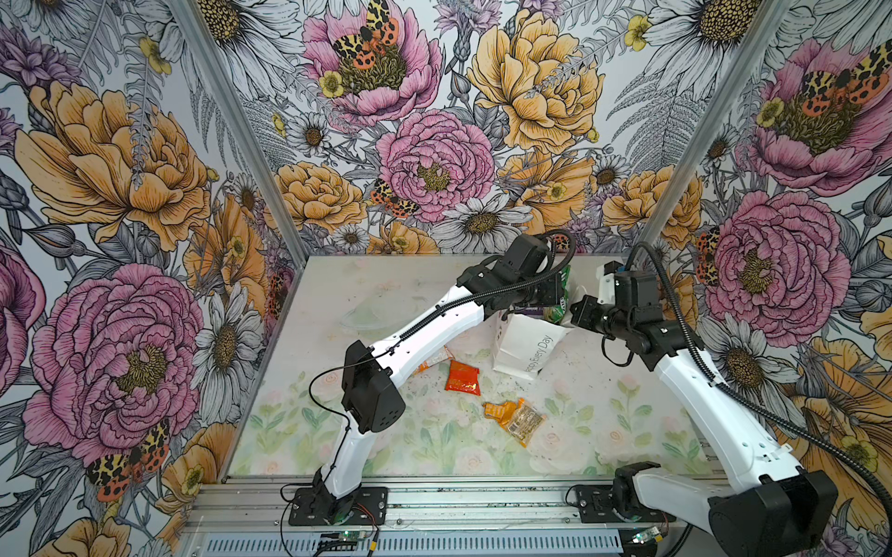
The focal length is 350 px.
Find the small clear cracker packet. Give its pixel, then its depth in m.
(526, 421), 0.857 m
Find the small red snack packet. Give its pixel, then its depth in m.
(460, 377), 0.923 m
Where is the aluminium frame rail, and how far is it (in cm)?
(412, 502), 76.6 cm
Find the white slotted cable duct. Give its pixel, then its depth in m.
(587, 540), 0.722 m
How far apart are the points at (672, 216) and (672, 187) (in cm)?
9.5
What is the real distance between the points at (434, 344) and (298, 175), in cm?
76.4
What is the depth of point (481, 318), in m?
0.569
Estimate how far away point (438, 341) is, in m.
0.540
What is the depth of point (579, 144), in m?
0.968
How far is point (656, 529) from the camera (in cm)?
72.6
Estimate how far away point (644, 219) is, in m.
1.172
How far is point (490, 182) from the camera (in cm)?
104.7
